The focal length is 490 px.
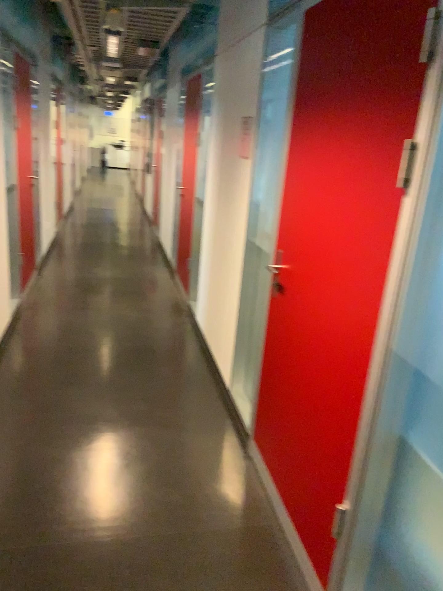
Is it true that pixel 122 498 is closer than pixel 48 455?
Yes

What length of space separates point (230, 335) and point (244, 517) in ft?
4.49

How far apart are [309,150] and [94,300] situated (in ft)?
10.8

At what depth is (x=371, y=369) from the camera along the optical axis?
1.44 m

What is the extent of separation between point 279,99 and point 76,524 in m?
2.14

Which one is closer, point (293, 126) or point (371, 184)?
point (371, 184)

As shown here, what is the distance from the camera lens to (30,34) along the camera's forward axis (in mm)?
3703

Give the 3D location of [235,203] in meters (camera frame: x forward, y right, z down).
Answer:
(3.10, 0.09, -0.54)

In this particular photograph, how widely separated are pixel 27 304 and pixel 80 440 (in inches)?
84.7

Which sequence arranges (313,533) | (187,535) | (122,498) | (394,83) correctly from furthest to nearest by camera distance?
1. (122,498)
2. (187,535)
3. (313,533)
4. (394,83)

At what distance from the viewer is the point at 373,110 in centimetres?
148

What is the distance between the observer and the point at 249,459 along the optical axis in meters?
2.52

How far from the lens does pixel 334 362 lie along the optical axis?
5.53 ft

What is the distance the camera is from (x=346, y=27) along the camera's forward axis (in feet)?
5.22

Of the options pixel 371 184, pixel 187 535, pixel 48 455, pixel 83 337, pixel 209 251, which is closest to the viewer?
pixel 371 184

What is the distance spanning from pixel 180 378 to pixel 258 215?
1346 millimetres

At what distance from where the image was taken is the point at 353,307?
5.06 feet

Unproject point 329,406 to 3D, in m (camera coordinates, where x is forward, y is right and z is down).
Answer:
(1.72, 0.38, 0.41)

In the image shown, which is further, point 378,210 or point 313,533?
point 313,533

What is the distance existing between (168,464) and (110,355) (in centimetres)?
130

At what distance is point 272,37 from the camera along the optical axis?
8.24 feet

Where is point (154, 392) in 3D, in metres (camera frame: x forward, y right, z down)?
(3.13, -0.42, 0.66)

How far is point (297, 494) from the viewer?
2027 millimetres
